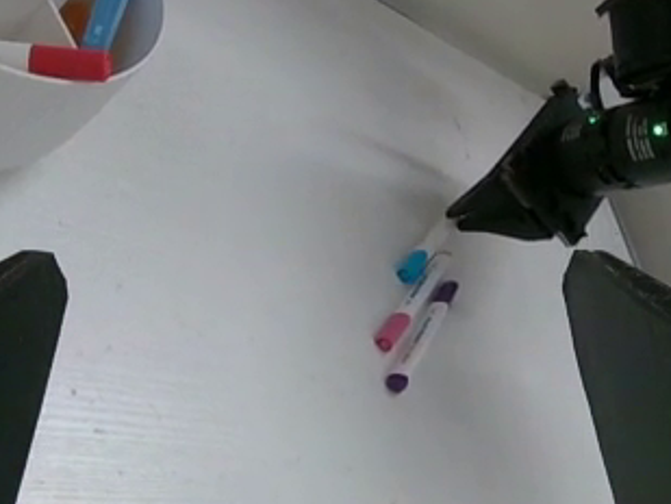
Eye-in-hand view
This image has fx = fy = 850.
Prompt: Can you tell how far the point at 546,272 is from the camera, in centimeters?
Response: 73.6 centimeters, roughly.

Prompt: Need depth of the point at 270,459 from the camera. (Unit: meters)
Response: The depth is 0.437 meters.

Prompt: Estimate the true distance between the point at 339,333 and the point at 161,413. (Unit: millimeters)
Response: Approximately 142 millimeters.

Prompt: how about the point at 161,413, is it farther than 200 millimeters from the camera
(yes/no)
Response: Yes.

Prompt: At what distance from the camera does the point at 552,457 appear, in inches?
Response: Depth: 24.1 inches.

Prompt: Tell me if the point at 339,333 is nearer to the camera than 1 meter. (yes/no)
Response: Yes.

